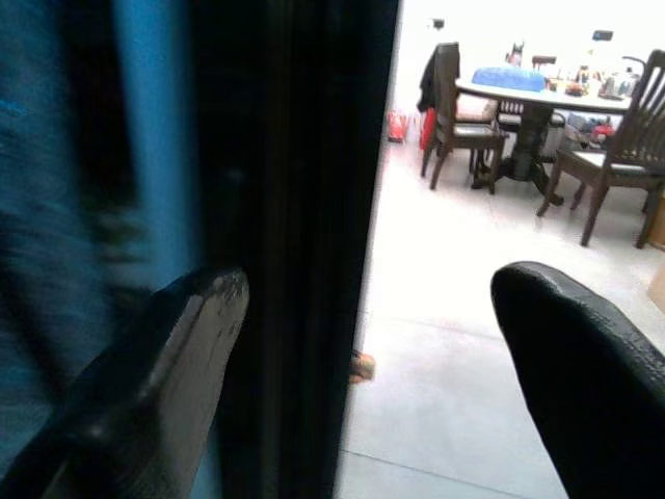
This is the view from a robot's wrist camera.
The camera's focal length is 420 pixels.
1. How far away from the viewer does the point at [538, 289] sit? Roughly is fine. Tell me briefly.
Approximately 8 cm.
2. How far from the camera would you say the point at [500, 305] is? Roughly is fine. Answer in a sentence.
It's about 10 cm away.
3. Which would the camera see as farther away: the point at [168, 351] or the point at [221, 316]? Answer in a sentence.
The point at [221, 316] is farther.
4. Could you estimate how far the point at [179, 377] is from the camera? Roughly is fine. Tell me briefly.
Somewhere near 6 cm.
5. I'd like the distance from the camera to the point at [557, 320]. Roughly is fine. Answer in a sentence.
Its depth is about 8 cm.
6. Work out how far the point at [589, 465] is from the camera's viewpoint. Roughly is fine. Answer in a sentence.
The camera is 7 cm from the point at [589, 465].
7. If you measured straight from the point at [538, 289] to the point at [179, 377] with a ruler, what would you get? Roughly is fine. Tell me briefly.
Close to 7 cm.
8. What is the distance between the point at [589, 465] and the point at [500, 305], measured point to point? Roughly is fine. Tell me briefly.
Straight line: 4 cm.
